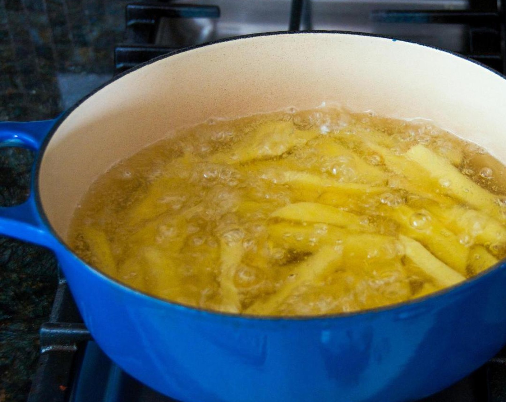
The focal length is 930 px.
> how far is the spot at pixel (x=392, y=323) from the french fry at (x=319, y=184) in real life
14.9 centimetres or so.
> how far is the spot at pixel (x=339, y=247) from the spot at pixel (x=427, y=271) in real life
4.5 centimetres or so.
> How far does the french fry at (x=319, y=184) lie from the point of view of this shot?
Depth: 52.6 centimetres.
> Can you tell me which is farther away, the spot at pixel (x=339, y=247) or the spot at pixel (x=495, y=273)?
I'd go with the spot at pixel (x=339, y=247).
> Depth-wise, which is further back, the spot at pixel (x=427, y=271) or the spot at pixel (x=392, y=323)?
The spot at pixel (x=427, y=271) is the more distant one.
